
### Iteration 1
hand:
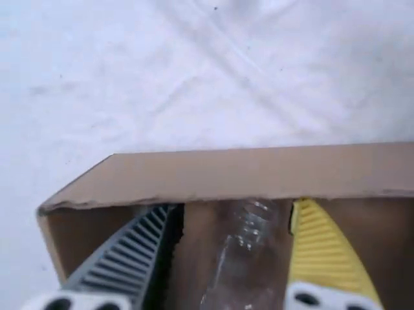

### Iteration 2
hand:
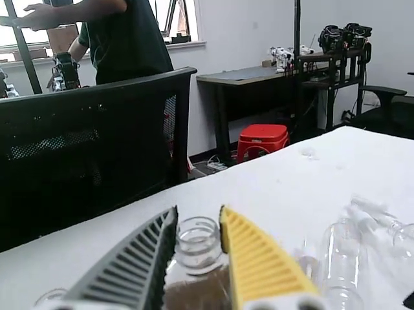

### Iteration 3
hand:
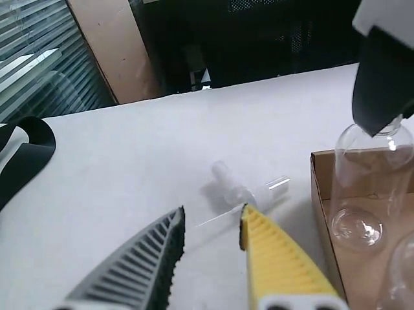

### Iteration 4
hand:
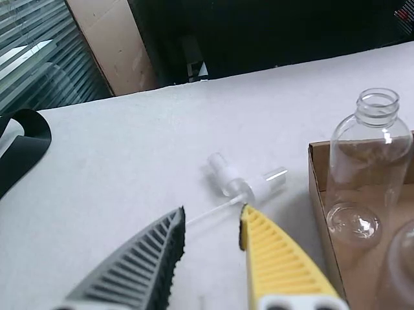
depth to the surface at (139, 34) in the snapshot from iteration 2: 93 centimeters.
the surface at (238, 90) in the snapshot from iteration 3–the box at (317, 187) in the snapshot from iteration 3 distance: 27 centimeters.
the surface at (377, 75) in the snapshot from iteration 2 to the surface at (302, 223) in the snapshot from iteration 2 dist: 246 centimeters.
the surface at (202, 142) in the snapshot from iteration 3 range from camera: 37 centimeters.
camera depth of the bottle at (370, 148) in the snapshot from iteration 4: 16 centimeters.
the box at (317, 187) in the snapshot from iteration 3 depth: 22 centimeters.
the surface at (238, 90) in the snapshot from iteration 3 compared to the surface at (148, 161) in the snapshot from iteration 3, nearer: The surface at (148, 161) in the snapshot from iteration 3.
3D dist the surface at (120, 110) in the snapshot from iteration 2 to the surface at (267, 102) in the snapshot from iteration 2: 216 centimeters.
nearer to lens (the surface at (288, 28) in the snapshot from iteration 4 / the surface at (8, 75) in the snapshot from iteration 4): The surface at (288, 28) in the snapshot from iteration 4.
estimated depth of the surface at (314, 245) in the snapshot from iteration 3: 23 centimeters.
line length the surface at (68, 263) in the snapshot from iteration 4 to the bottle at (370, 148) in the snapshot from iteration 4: 26 centimeters.
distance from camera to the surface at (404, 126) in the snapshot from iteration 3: 31 centimeters.
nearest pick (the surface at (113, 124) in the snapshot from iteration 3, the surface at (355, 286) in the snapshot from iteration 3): The surface at (355, 286) in the snapshot from iteration 3.
